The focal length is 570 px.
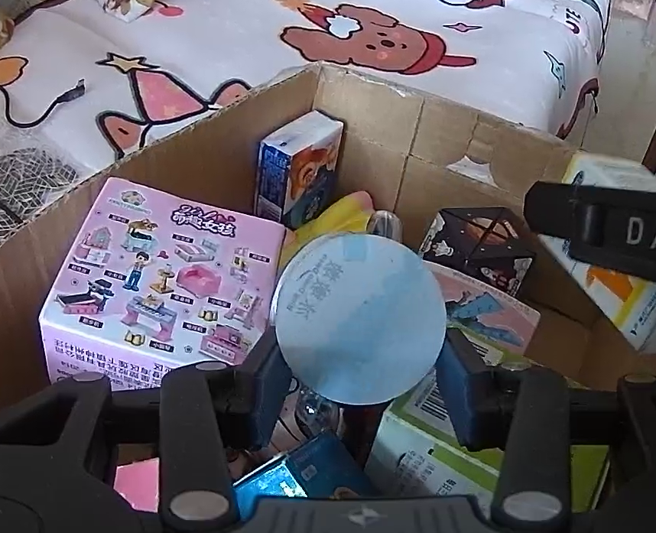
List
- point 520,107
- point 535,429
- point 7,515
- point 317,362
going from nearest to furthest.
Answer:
point 7,515
point 535,429
point 317,362
point 520,107

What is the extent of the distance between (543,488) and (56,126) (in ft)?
1.664

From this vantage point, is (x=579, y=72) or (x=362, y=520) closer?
(x=362, y=520)

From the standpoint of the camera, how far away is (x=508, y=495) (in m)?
0.064

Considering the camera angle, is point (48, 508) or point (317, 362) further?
point (317, 362)

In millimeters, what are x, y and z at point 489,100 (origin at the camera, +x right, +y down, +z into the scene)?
(194, -198, 644)

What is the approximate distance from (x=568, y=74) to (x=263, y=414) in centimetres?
86.4

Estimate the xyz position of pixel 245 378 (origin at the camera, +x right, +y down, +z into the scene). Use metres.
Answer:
(-0.016, 0.021, 0.106)

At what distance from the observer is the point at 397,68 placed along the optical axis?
2.241 feet

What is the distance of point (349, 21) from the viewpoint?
772 millimetres

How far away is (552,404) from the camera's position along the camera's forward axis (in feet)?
0.280

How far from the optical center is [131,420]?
0.302 ft

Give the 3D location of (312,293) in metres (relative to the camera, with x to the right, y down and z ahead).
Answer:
(-0.003, 0.006, 0.125)

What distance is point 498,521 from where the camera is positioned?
0.202 feet

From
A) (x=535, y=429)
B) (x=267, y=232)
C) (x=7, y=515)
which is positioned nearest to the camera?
(x=7, y=515)

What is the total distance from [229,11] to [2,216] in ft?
1.557

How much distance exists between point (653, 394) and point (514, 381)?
1.00 inches

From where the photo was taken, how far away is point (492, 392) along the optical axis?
98 mm

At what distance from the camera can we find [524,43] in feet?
2.719

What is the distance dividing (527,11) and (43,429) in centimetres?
111.9

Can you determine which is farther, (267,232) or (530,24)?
(530,24)

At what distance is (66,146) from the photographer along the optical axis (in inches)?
17.51

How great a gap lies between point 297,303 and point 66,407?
0.182ft
